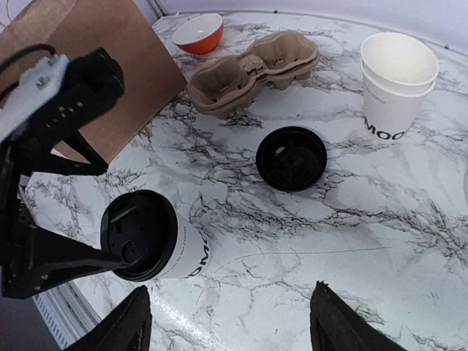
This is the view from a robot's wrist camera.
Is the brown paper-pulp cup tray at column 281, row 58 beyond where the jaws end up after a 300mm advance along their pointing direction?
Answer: yes
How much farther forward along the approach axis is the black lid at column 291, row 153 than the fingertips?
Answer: 24.3cm more.
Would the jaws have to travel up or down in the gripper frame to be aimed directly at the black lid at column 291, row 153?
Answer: In the tool frame, pointing straight at the black lid at column 291, row 153 requires the gripper to move down.
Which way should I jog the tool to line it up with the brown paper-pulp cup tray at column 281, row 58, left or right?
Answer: Right, that's it.
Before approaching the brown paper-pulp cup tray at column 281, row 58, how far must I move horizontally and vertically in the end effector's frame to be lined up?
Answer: The gripper should go 9.4cm to the right and 9.2cm up.
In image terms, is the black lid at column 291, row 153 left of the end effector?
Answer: no
